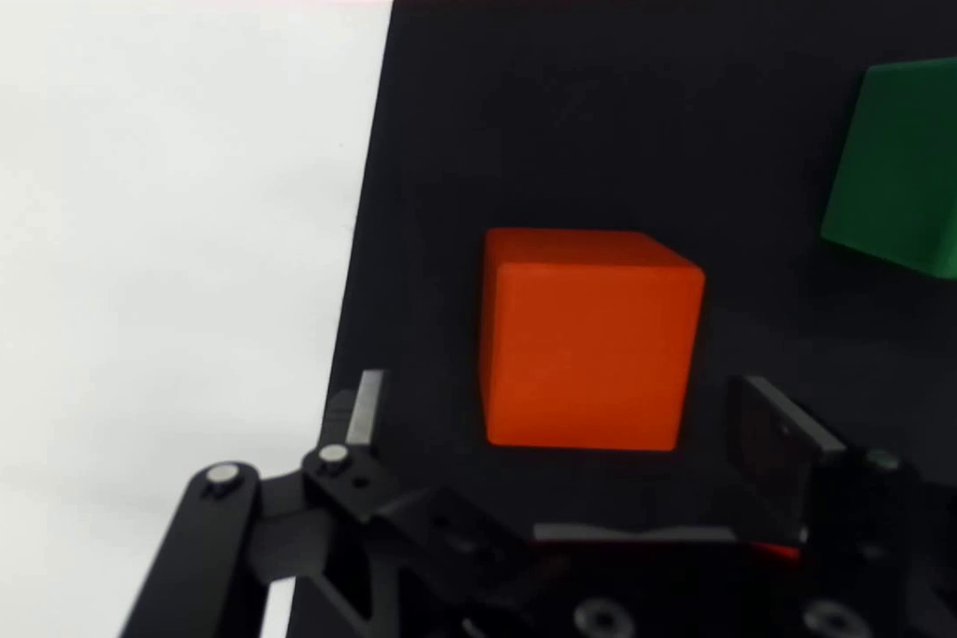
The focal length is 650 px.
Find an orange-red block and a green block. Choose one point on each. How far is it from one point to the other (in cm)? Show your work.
Orange-red block: at (590, 354), depth ≈ 16.1 cm
Green block: at (931, 168), depth ≈ 15.8 cm
Difference across the image ≈ 9.4 cm
Depth difference = 16.1 − 15.8 = 0.3 cm
Straight-line distance = √(difference across the image² + depth difference²) = √(9.4² + 0.3²) = 9.4 cm
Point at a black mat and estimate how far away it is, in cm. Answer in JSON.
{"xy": [586, 116], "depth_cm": 19.9}
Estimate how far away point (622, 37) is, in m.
0.191
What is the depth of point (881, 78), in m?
0.180
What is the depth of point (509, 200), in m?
0.208
